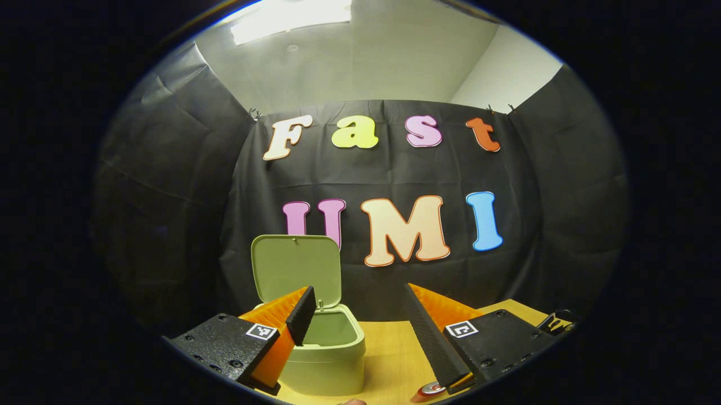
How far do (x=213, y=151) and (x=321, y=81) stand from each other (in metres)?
1.566

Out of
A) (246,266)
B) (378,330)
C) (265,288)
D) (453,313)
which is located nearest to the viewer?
(453,313)

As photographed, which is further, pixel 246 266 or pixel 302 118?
pixel 302 118

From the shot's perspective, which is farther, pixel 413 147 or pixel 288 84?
pixel 288 84

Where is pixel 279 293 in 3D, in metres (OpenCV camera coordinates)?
(-0.171, 0.213, 0.316)

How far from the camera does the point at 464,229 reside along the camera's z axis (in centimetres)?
64.7

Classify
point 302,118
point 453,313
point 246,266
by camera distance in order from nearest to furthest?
1. point 453,313
2. point 246,266
3. point 302,118

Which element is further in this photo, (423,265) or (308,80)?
(308,80)

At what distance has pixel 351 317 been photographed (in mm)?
294

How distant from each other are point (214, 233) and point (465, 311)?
0.959 m

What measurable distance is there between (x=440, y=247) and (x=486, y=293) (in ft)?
1.179

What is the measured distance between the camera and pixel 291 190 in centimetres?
78.1

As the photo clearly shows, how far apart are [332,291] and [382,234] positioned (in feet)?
1.242

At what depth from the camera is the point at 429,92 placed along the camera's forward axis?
163.2 centimetres

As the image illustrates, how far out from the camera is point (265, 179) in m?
0.810

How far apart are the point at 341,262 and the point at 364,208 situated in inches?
10.45

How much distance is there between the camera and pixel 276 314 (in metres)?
0.089

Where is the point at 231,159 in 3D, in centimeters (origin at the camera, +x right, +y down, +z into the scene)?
(-68.1, -28.1, 75.4)

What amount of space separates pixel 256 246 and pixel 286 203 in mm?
489

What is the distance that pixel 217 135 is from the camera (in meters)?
0.598

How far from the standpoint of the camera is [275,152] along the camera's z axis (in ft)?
2.731

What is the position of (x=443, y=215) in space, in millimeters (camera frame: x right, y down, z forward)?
(339, 45, 676)

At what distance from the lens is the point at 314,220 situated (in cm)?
74.2
